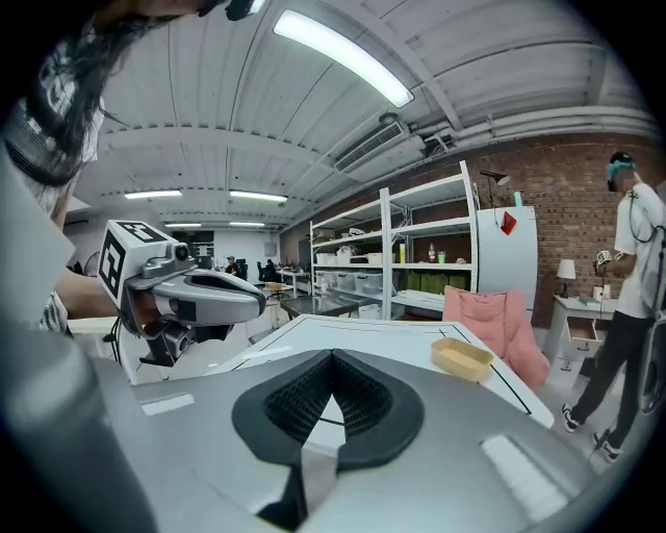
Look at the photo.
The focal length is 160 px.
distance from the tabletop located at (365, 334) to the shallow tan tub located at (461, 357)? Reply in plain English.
The actual distance between the tabletop located at (365, 334) and the shallow tan tub located at (461, 357) is close to 36 cm.
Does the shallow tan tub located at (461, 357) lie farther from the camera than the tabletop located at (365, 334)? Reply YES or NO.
NO
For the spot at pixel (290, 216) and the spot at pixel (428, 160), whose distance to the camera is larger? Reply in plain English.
Between the spot at pixel (290, 216) and the spot at pixel (428, 160), the more distant from the lens is the spot at pixel (290, 216).
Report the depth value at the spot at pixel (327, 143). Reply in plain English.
In camera coordinates, the spot at pixel (327, 143) has a depth of 216 cm.
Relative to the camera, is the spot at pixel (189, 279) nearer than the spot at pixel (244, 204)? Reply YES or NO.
YES
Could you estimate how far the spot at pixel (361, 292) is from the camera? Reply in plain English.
The depth at the spot at pixel (361, 292) is 233 cm.
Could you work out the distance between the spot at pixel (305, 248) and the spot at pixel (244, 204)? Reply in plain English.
Measured in 3D, the distance from the spot at pixel (305, 248) to the spot at pixel (244, 204) is 244 cm.
